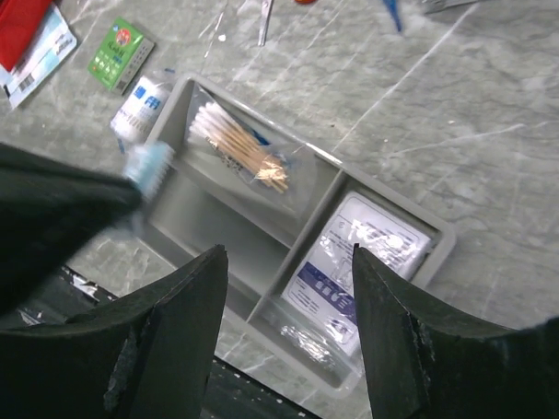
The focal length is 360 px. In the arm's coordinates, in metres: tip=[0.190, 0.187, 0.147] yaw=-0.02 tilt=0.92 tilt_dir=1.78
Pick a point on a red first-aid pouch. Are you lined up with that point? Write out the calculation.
Red first-aid pouch: at (23, 7)
Spot straight below the gripper: (341, 236)
Offset right in the picture ≈ -0.291 m
Offset up in the picture ≈ 0.205 m
Picture right, in the arm's axes = (cos(yaw), sin(yaw)) = (cos(-0.02), sin(-0.02)) = (1.000, -0.020)
Picture up, in the arm's axes = (-sin(yaw), cos(yaw)) = (0.020, 1.000)
Move = offset right × picture right + offset up × picture up = -0.291 × (1.000, -0.020) + 0.205 × (0.020, 1.000) = (-0.287, 0.211) m
Target = tip + move = (0.190, 0.187) + (-0.287, 0.211) = (-0.097, 0.398) m
Distance to move = √((-0.287)² + 0.211²) = 0.356 m
Lined up (within 0.02 m)? 0.356 ≥ 0.02, so no
